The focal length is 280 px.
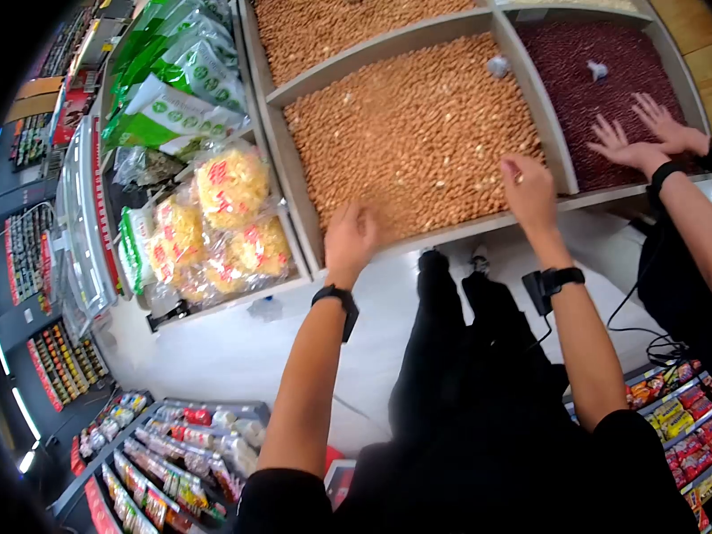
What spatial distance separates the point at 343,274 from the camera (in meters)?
0.439

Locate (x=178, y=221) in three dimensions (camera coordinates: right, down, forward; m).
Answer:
(-0.382, -0.099, 0.492)

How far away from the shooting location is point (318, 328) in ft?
1.050

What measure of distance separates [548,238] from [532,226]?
0.094 feet

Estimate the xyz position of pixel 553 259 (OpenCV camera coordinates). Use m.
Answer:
(0.267, -0.014, 0.304)

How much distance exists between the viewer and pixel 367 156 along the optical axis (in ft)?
1.675

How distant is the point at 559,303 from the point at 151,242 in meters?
0.850

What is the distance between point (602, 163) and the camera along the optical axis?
1.157 ft

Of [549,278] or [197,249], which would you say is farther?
[197,249]

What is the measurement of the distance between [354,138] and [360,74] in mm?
141

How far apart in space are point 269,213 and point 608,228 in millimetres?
817

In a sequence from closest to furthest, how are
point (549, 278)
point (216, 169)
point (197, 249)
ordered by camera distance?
point (549, 278), point (216, 169), point (197, 249)

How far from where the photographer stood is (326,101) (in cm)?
49.9

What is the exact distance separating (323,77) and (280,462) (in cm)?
63.8

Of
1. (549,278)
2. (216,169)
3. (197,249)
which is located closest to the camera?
(549,278)

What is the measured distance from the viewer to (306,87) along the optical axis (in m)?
0.488

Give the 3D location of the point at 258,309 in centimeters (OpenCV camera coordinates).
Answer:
(-37.0, 15.6, 98.3)

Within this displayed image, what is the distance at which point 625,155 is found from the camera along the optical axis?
27.9 centimetres

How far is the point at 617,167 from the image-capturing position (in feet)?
1.067

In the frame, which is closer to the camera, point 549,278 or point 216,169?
point 549,278

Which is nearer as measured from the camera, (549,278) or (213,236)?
(549,278)

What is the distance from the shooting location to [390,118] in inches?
18.69

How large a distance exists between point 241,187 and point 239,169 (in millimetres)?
32
